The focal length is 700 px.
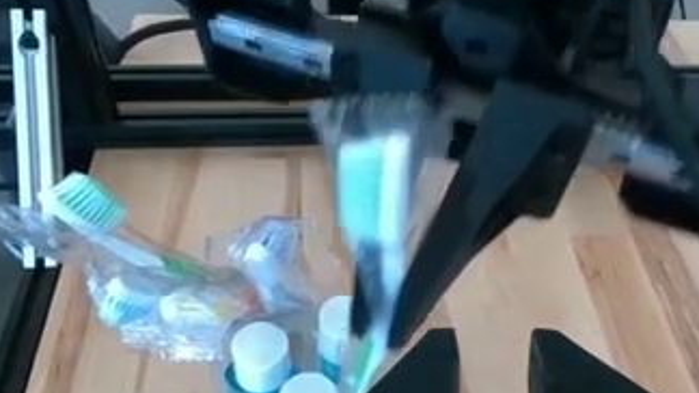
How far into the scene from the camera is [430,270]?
0.18m

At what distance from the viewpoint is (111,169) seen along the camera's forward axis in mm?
504

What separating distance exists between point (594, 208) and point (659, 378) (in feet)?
0.46

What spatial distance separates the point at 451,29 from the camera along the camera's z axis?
0.20 meters

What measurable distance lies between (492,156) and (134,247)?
12.7cm

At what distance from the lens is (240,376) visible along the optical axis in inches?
11.07

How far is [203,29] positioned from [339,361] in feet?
0.45

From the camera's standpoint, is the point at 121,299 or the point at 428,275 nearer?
the point at 428,275

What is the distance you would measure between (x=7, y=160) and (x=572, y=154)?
437mm

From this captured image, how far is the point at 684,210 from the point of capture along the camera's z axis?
0.22m

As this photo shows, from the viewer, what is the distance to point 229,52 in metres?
0.24

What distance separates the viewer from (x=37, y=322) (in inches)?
16.08

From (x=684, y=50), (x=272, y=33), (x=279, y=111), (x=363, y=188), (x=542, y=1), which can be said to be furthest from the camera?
(x=684, y=50)

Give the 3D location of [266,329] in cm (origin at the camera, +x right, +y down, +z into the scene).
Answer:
(-3.3, 5.4, 28.8)

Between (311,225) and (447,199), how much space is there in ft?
0.93

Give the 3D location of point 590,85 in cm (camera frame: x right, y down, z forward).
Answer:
(7.1, -3.3, 20.1)

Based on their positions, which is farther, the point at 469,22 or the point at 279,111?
the point at 279,111

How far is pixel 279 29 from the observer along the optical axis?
8.90 inches

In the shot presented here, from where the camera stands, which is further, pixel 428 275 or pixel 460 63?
pixel 460 63

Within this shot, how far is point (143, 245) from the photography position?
0.25m

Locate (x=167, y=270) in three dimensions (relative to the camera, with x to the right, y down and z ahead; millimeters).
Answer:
(-57, 24, 229)

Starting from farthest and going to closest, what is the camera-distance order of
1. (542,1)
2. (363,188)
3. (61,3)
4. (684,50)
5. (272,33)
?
(684,50)
(61,3)
(272,33)
(542,1)
(363,188)

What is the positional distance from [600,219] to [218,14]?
332 millimetres
